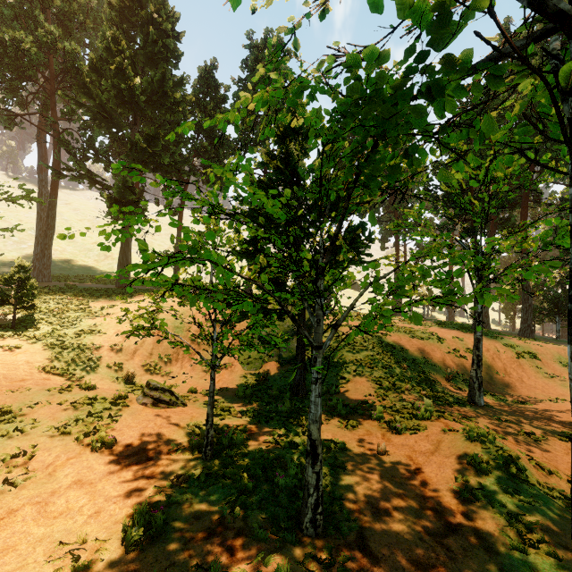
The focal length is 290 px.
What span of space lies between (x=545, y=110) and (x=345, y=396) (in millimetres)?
11613

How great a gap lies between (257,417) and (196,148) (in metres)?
27.1

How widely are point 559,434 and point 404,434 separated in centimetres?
646

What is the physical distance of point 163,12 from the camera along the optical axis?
991 inches

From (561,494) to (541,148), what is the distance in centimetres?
3785

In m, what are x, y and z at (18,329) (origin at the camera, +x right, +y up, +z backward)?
(-13.97, -2.26, -14.92)

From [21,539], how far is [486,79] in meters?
8.79

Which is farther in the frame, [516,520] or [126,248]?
[126,248]

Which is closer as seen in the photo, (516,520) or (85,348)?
(516,520)

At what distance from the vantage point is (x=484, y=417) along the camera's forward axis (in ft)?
38.8

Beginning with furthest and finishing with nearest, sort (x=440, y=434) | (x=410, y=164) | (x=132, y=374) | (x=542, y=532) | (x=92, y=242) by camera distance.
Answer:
(x=92, y=242)
(x=132, y=374)
(x=440, y=434)
(x=542, y=532)
(x=410, y=164)

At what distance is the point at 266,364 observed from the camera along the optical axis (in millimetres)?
16703

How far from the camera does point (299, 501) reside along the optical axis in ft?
18.7

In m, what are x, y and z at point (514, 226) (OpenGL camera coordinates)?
(29.54, 7.69, -37.00)

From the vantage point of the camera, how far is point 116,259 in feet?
135

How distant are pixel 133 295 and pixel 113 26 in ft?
76.6

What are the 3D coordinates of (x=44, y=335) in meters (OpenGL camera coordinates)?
(-12.25, -2.51, -14.49)

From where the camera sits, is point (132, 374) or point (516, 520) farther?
point (132, 374)

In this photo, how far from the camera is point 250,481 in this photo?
611cm

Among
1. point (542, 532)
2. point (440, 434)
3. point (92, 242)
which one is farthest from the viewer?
point (92, 242)

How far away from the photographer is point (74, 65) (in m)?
24.1

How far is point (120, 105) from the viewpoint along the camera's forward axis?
80.8ft

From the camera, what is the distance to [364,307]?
51750 mm
